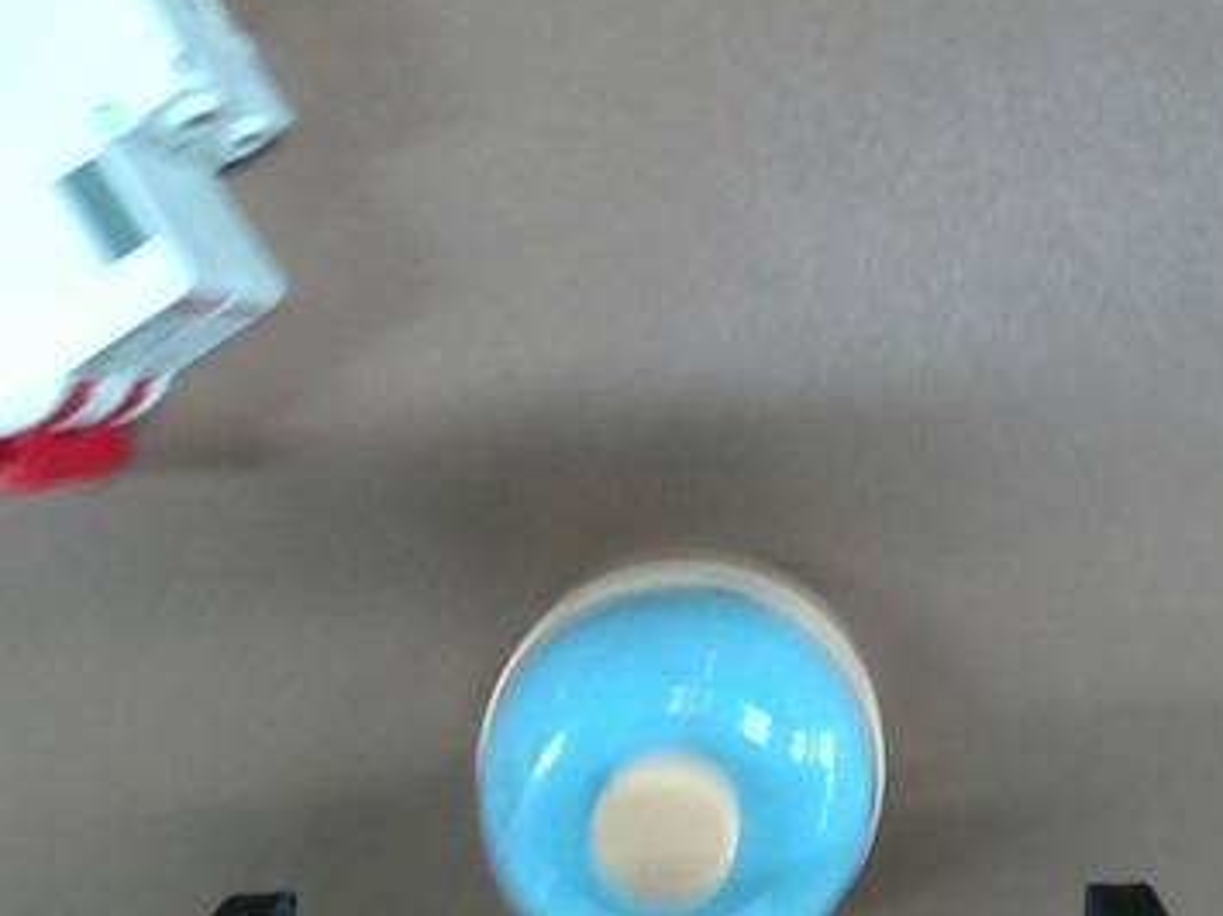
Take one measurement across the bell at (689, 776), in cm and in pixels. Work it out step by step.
True size ≈ 6.0 cm
Opposite edges: (480, 776), (883, 776)
Size in the image = 883 - 480 = 403 px
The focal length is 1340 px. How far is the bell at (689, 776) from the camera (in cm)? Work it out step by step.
Distance = focal length * true size / size in the image = 1340 * 6.0 / 403 = 20.0 cm
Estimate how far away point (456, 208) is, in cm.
21.4
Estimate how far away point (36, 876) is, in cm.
22.0
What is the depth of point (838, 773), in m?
0.193
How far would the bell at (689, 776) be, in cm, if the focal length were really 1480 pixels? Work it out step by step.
Distance = focal length * true size / size in the image = 1480 * 6.0 / 403 = 22.0 cm
